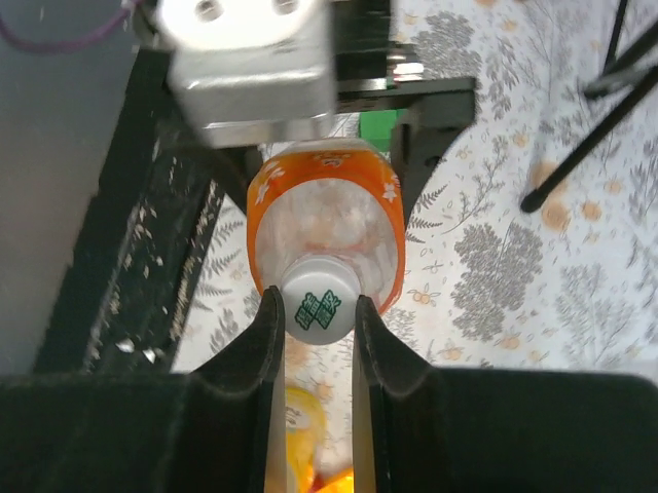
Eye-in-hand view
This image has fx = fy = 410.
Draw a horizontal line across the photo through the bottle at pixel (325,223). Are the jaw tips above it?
No.
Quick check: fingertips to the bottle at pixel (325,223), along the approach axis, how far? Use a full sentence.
Along where the gripper points, the separation between its tips and the bottle at pixel (325,223) is 4.2 cm.
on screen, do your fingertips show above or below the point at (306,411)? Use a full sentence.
In the 2D image, the fingertips are above the point at (306,411).
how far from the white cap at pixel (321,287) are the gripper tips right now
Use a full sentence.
The white cap at pixel (321,287) lies roughly 1.2 cm from the fingertips.
